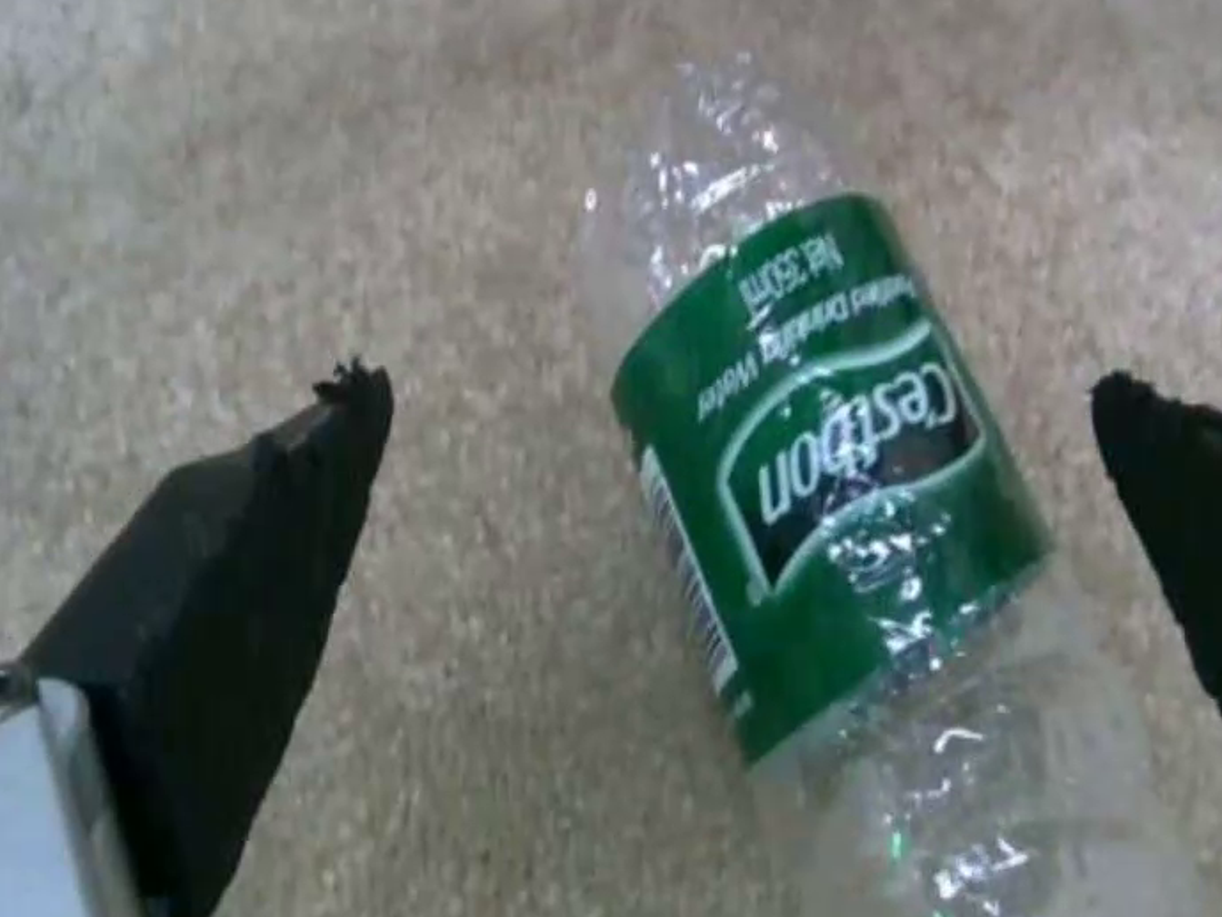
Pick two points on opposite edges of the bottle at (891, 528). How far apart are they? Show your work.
Real size ≈ 5.4 cm
Edges: (686, 599), (1022, 483)
Size in the image = sqrt((1022 - 686)^2 + (599 - 483)^2) = 355 px
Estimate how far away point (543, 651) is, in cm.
17.4
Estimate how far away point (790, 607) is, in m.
0.126
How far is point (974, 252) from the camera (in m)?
0.220
